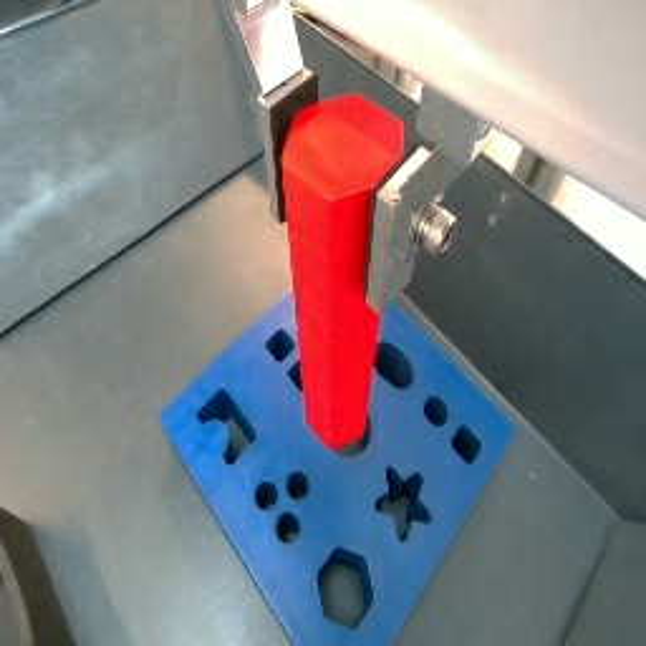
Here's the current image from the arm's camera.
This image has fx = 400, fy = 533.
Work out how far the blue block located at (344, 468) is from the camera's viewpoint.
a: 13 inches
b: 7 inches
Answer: a
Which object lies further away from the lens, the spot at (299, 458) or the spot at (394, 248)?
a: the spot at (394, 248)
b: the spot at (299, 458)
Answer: b
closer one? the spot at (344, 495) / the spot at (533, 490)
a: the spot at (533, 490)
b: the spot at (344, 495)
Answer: b
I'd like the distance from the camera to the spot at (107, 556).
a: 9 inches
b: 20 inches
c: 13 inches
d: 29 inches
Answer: c
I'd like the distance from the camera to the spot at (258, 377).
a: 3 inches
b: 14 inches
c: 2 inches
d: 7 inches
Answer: b
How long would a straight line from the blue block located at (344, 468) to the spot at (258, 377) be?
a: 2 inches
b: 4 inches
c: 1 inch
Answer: b
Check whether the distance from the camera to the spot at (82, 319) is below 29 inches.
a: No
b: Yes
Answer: b
